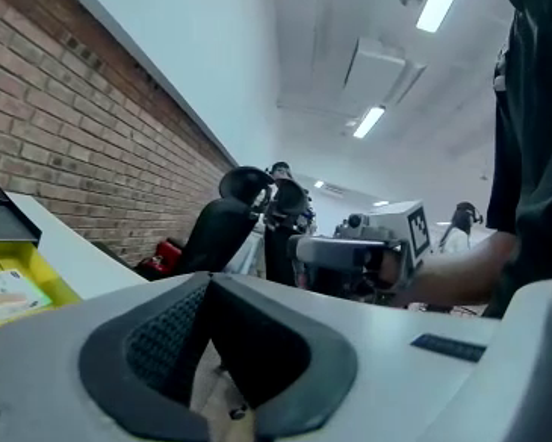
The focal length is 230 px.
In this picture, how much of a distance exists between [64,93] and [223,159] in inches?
74.77

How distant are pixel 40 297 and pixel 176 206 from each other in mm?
1496

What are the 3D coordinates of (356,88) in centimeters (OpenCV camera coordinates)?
(121.1, -174.6, 288.4)

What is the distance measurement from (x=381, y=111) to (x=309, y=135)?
1.932 meters

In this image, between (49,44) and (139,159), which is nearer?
(49,44)

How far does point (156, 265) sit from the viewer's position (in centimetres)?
146.8

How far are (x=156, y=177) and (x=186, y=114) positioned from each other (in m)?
0.493

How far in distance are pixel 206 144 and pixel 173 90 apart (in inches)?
35.00

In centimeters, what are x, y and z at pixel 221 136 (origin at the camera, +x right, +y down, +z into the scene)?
(-41.9, -66.7, 170.4)

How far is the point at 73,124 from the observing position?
56.3cm

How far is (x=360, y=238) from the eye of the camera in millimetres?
308

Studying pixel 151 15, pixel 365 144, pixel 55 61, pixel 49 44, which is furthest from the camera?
pixel 365 144

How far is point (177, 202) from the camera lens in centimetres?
163.3

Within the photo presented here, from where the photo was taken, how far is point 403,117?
3.666 meters

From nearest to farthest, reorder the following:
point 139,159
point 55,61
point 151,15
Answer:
point 55,61 → point 151,15 → point 139,159

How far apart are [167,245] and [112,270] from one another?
116.0 centimetres

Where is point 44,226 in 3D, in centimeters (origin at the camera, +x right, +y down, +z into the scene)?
(-59.6, 5.6, 41.9)

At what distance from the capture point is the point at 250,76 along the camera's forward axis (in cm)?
193.3

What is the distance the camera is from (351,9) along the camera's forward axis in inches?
74.03

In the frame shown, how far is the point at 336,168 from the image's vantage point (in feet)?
16.247

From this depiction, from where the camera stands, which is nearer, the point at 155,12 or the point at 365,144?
the point at 155,12

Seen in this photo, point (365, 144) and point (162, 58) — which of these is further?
point (365, 144)

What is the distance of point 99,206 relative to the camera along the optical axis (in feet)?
2.811
